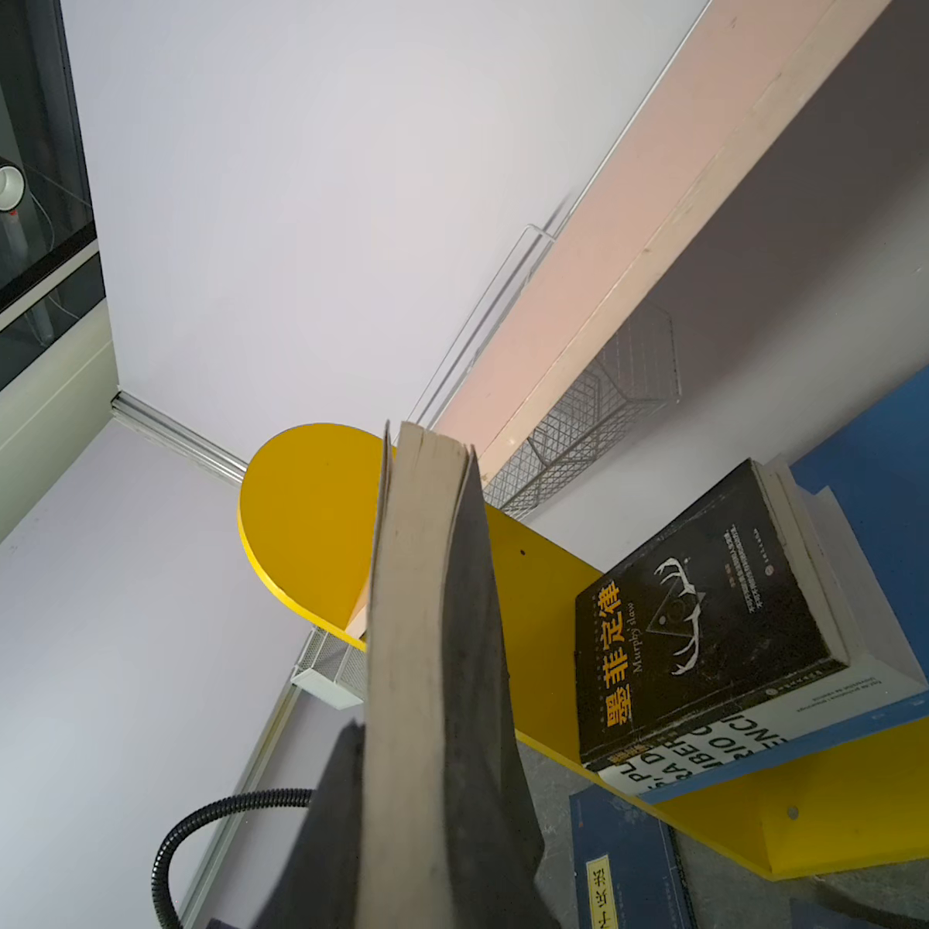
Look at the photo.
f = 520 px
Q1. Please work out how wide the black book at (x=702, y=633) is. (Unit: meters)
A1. roughly 0.143 meters

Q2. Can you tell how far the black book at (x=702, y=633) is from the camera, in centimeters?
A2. roughly 35.4 centimeters

